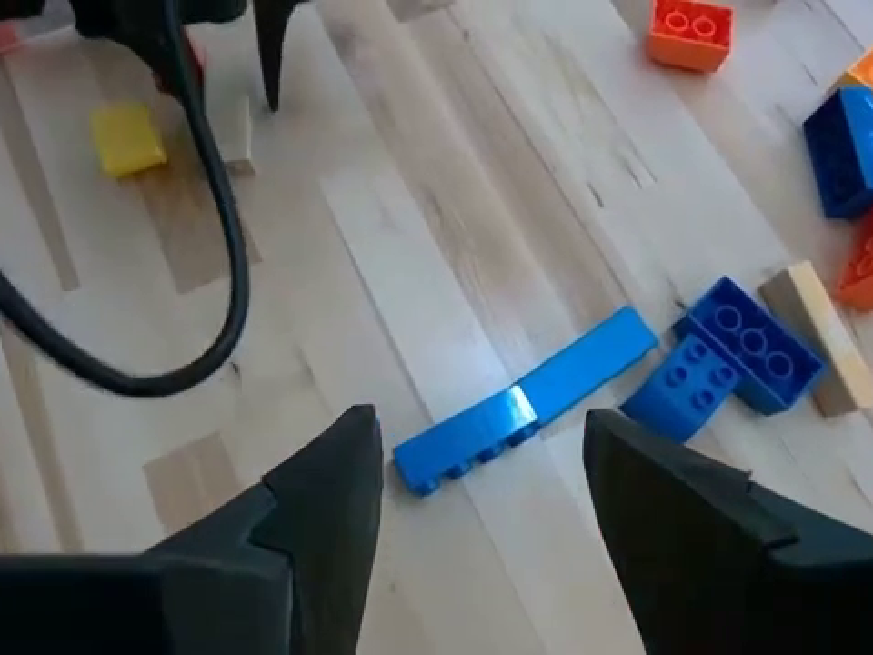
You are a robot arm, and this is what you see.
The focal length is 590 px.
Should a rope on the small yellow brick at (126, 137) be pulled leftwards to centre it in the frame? no
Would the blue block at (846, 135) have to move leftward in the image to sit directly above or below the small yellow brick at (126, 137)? yes
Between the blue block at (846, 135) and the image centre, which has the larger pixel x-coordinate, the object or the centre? the object
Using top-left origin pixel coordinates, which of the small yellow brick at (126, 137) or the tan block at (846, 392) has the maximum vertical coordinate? the tan block
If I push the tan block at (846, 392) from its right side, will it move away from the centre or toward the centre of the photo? toward the centre
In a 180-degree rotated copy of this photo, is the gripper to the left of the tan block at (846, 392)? no
